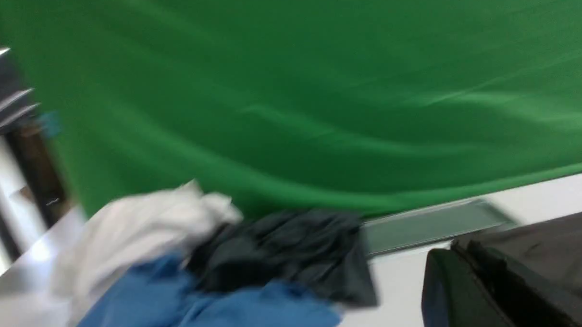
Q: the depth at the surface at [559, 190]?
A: Roughly 25.6 in.
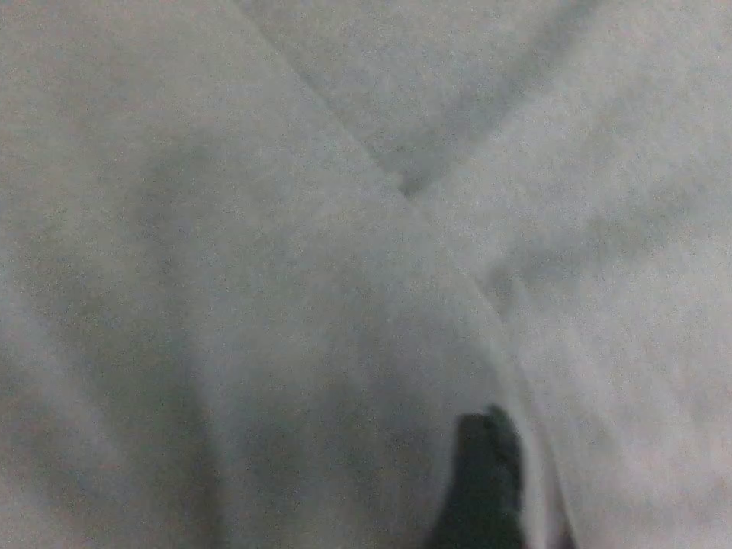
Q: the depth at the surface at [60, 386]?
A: Roughly 5.6 in.
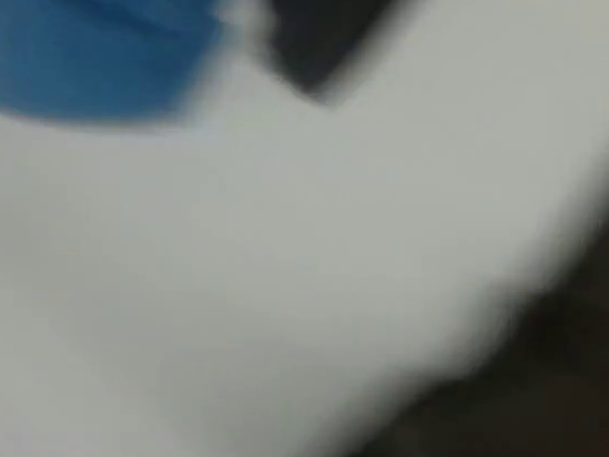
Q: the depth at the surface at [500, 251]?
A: Roughly 13.7 in.
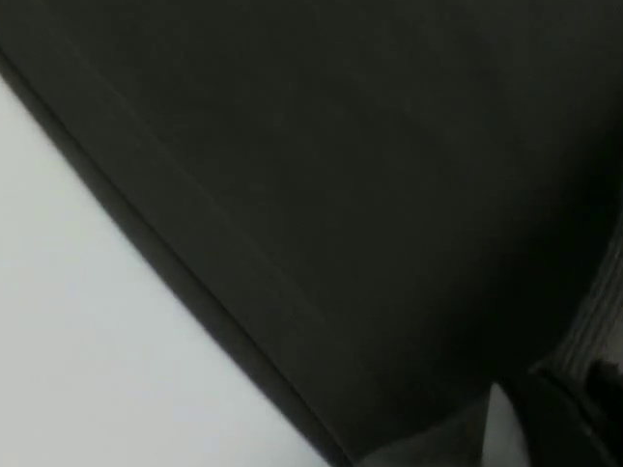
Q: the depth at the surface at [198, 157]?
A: Roughly 11.3 in.
